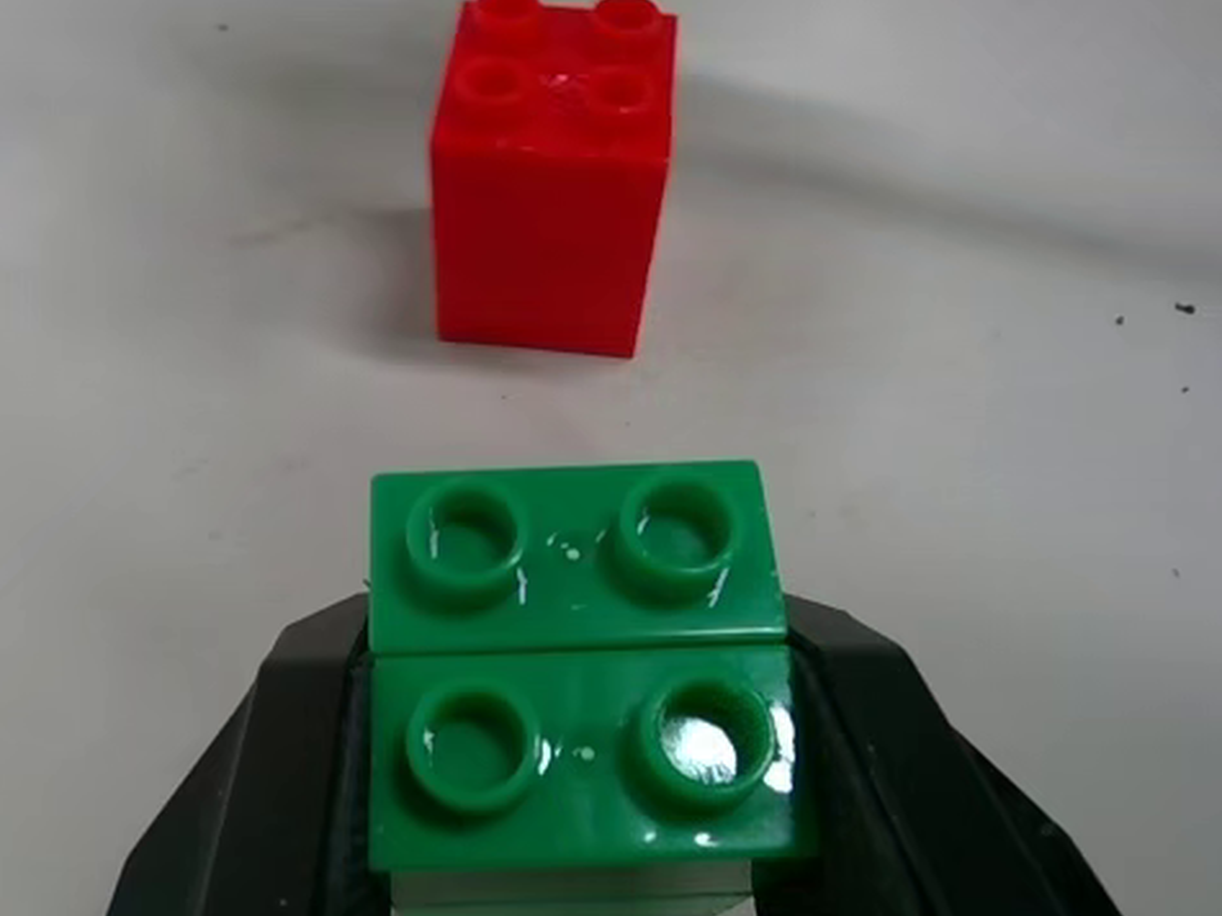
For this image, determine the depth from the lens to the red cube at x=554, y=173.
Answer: 12.0 centimetres, roughly.
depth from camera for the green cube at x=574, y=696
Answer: The depth is 7.6 centimetres.
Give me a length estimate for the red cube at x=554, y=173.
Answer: close to 4.4 centimetres
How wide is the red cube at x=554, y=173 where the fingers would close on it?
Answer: The red cube at x=554, y=173: about 2.8 centimetres.
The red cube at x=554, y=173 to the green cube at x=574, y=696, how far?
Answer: Somewhere around 7.2 centimetres.
